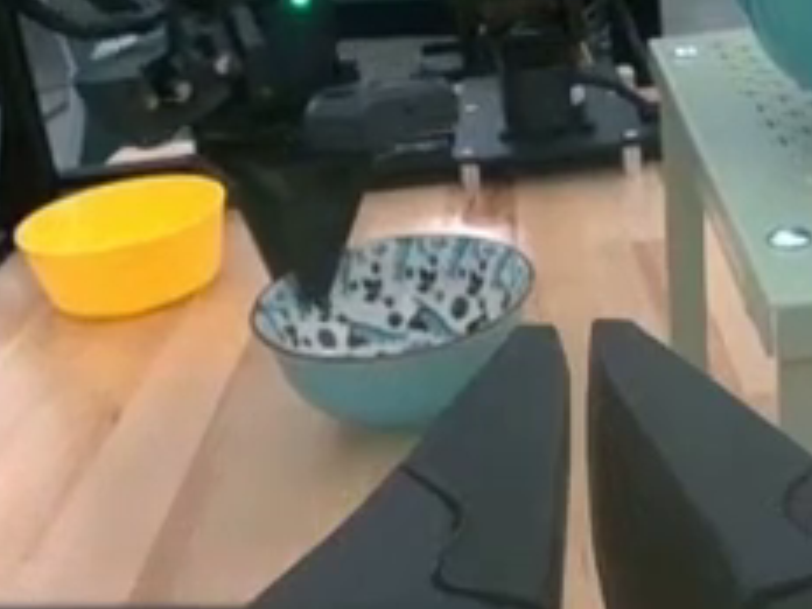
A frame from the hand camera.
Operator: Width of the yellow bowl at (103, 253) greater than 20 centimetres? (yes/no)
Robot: no
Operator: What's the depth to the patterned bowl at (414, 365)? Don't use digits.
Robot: forty-three centimetres
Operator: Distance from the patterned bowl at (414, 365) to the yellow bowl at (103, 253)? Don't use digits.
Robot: twenty-five centimetres
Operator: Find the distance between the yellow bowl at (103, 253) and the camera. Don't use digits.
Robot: sixty-one centimetres
